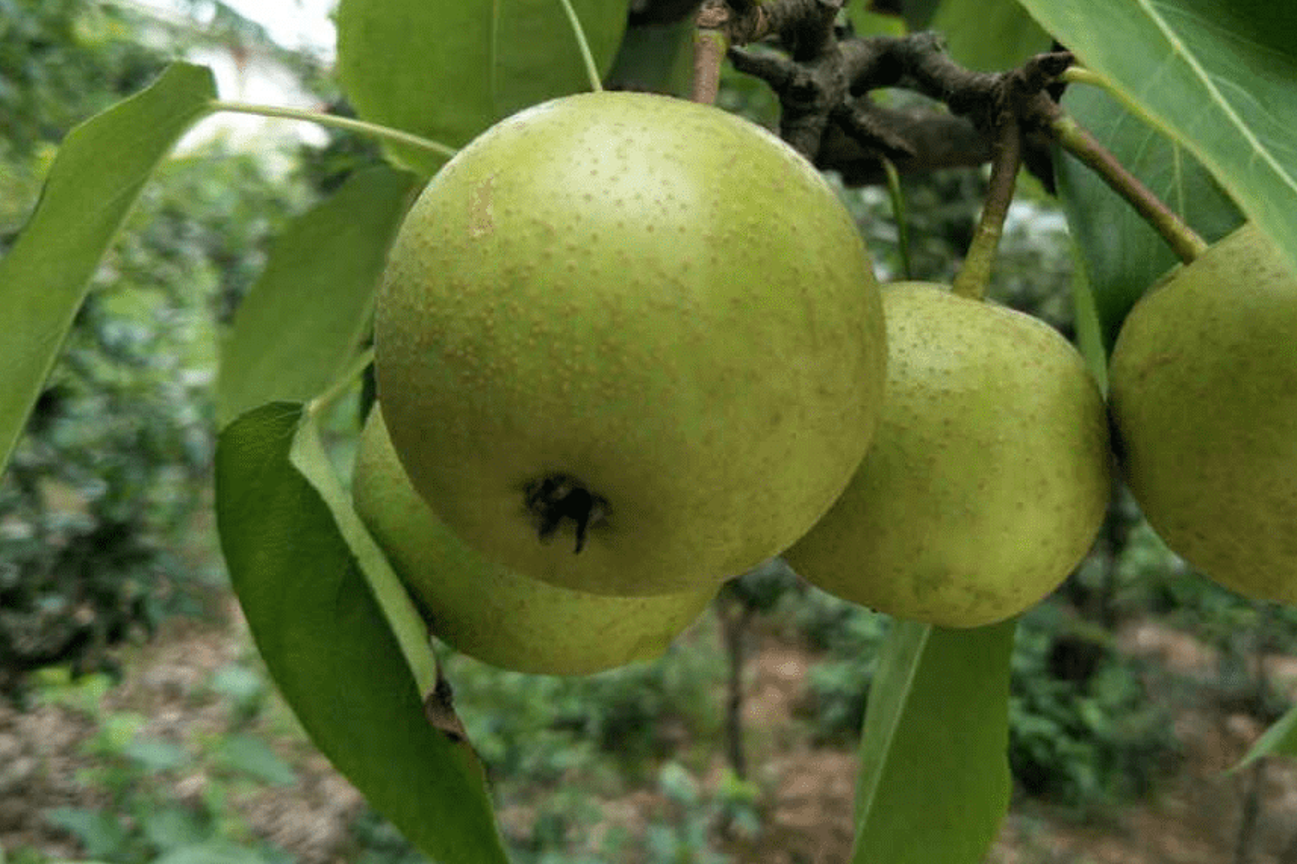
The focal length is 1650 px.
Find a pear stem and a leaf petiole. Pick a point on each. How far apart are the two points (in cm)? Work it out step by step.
Pear stem: at (993, 211), depth ≈ 29.5 cm
Leaf petiole: at (335, 123), depth ≈ 30.9 cm
Gap across the image ≈ 12.2 cm
Depth gap = 30.9 − 29.5 = 1.4 cm
Straight-line distance = √(gap across the image² + depth gap²) = √(12.2² + 1.4²) = 12.3 cm
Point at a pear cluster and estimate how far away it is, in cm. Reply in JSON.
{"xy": [861, 412], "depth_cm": 23.7}
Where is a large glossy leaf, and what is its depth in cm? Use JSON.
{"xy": [1262, 77], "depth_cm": 22.2}
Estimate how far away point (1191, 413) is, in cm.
26.0
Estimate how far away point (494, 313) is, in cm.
22.1
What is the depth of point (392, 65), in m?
0.371
